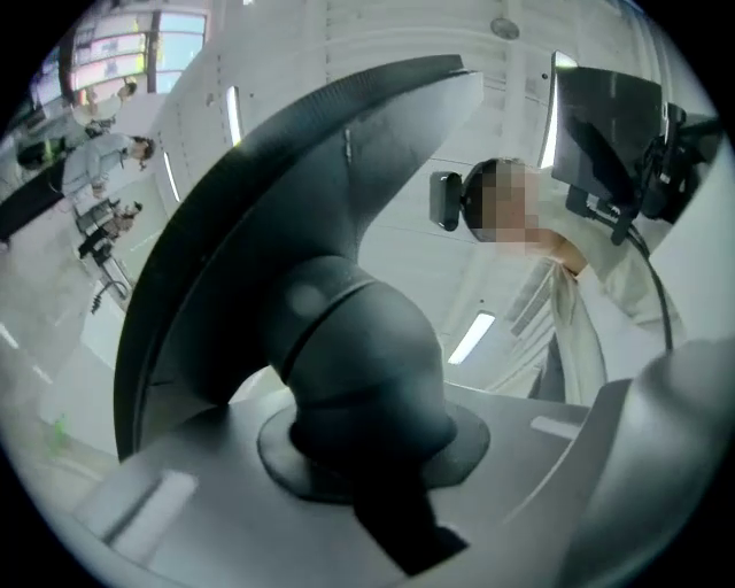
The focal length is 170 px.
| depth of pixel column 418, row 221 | 1680 mm |
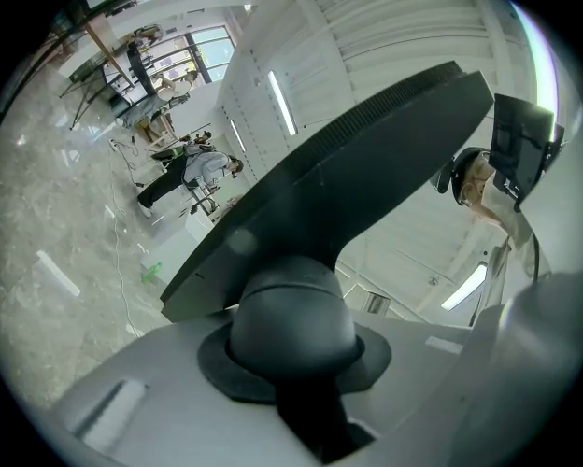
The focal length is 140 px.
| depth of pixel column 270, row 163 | 4470 mm |
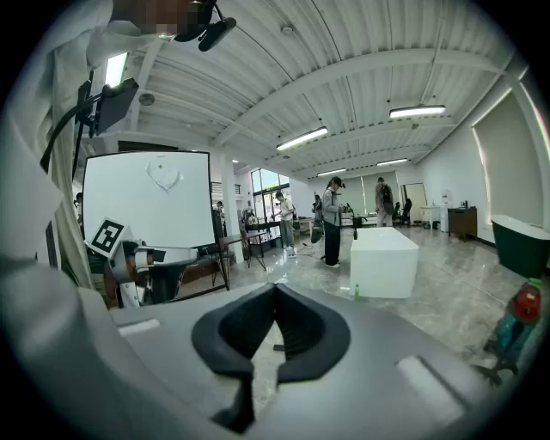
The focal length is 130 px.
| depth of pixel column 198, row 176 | 1035 mm |
